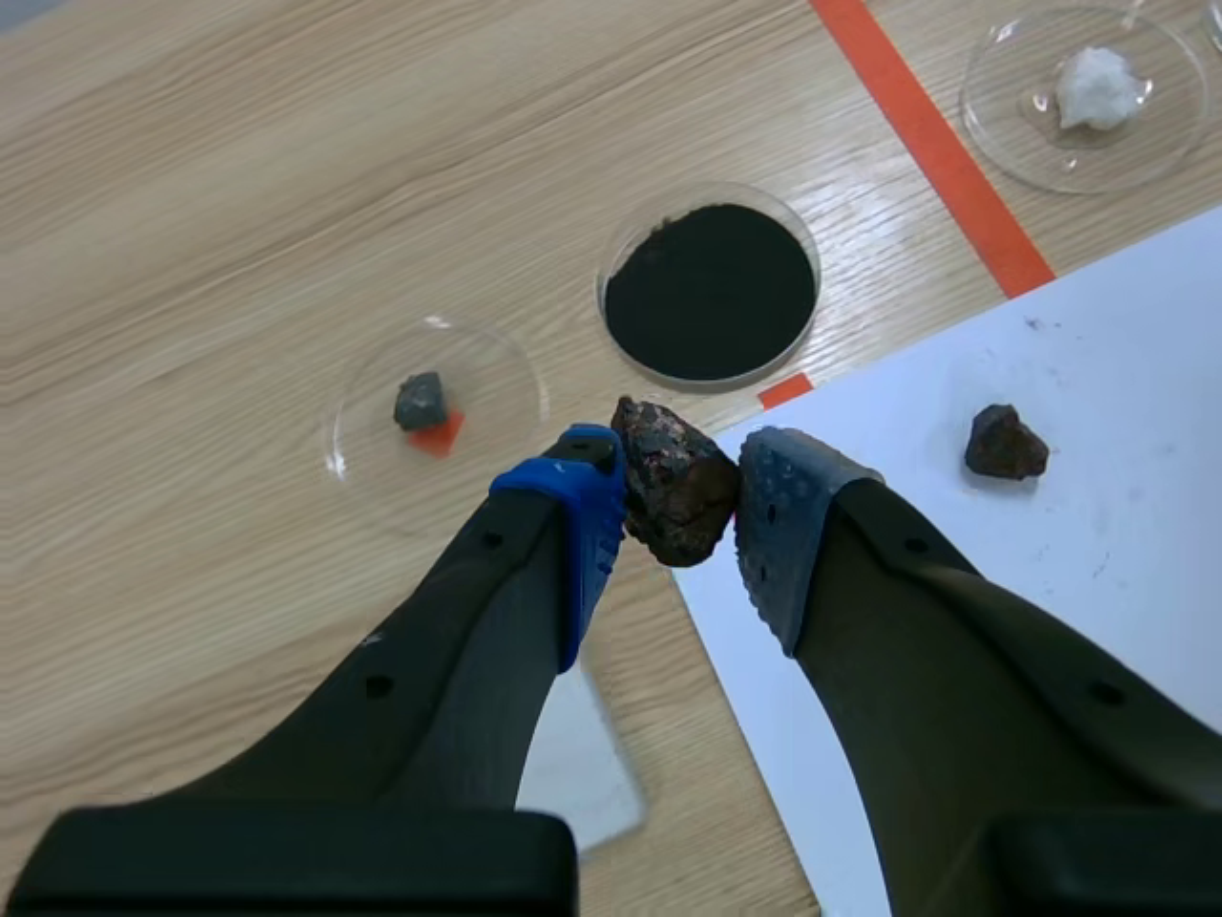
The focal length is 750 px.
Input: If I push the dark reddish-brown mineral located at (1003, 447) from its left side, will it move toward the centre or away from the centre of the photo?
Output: Away from the centre
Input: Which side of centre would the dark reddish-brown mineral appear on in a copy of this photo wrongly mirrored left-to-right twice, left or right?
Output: Right
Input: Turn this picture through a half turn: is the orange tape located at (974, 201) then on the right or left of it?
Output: Left
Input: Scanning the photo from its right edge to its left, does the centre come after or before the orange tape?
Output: After
